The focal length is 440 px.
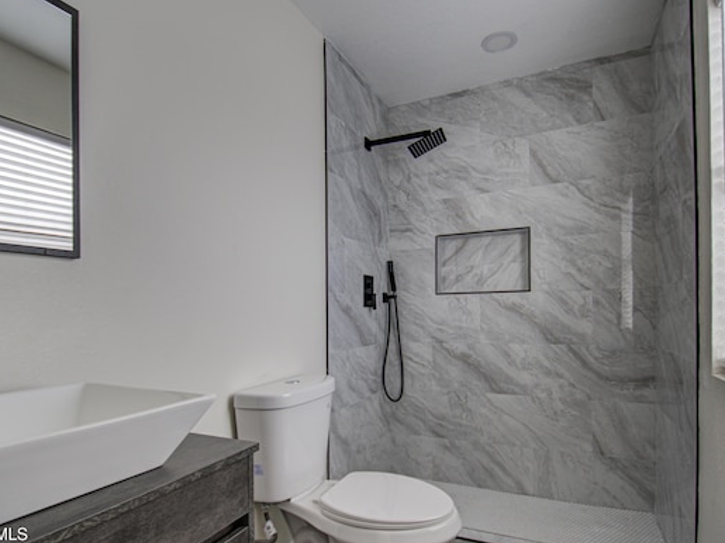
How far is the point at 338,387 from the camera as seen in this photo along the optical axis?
225 centimetres

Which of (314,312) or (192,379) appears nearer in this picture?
(192,379)

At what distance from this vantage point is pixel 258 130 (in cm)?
178

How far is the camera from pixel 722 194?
1332 mm

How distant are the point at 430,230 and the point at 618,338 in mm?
1213

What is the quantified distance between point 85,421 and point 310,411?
0.81m

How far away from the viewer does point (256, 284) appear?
1.74m

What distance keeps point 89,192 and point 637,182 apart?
243 centimetres

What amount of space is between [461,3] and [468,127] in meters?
0.84

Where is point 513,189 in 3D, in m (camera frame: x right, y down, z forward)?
(0.89, -0.49, 2.57)

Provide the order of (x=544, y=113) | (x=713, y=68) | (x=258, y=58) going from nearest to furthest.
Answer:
(x=713, y=68), (x=258, y=58), (x=544, y=113)

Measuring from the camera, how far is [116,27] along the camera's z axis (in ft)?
4.01

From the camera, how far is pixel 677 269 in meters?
1.75

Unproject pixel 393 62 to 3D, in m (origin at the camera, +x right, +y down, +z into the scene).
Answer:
(0.17, -1.16, 2.44)

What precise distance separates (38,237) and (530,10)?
2.12 m

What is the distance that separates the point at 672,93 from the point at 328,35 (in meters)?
1.60

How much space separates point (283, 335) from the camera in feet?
6.18

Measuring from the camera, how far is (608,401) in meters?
2.31

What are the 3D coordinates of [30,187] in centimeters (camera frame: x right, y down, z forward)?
(-75, -19, 103)

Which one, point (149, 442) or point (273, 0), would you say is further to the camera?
point (273, 0)

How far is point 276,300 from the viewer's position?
1.85 meters

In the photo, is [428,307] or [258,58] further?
[428,307]

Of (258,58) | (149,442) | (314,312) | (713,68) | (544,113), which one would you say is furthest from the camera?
(544,113)
